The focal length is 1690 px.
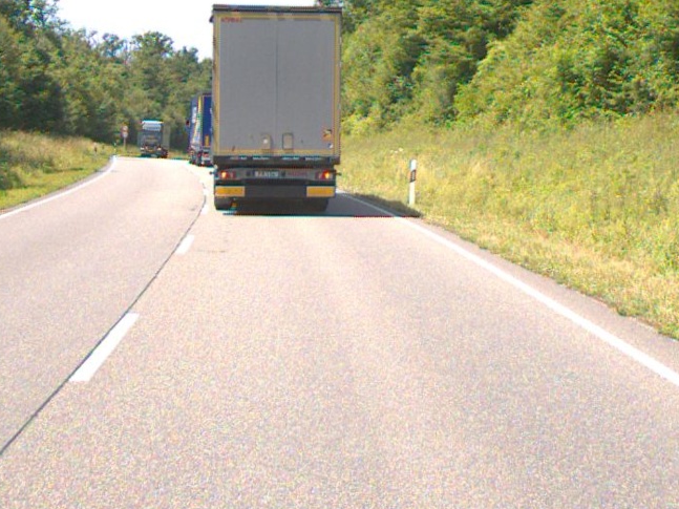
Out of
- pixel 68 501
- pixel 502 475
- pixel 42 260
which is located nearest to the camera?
pixel 68 501

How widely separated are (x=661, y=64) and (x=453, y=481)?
121ft

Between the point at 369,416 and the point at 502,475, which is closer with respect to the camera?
the point at 502,475

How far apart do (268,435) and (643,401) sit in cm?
255

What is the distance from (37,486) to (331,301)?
28.9ft

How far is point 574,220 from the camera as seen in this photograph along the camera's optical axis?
2838 centimetres

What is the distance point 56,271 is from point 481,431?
36.7ft

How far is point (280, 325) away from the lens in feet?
45.7

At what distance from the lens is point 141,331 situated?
44.0 feet

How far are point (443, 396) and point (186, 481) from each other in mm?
2834

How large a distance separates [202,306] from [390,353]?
3.66 metres

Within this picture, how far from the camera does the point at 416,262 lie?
69.0 ft

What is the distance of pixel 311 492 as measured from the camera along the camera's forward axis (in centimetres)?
740

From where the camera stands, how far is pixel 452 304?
15765mm

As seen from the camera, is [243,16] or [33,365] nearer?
[33,365]

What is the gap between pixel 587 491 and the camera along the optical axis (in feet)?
24.6

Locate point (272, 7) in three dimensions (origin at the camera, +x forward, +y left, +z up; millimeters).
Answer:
(32411, 1299, 4523)

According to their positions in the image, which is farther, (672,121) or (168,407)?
(672,121)

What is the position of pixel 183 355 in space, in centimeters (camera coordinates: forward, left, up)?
(1194, 109, -67)

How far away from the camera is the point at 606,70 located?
4814cm

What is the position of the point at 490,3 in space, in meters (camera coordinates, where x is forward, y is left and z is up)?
(75.41, -6.78, 10.73)

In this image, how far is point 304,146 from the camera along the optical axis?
107 feet

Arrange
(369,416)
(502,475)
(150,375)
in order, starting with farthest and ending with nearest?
(150,375) > (369,416) > (502,475)
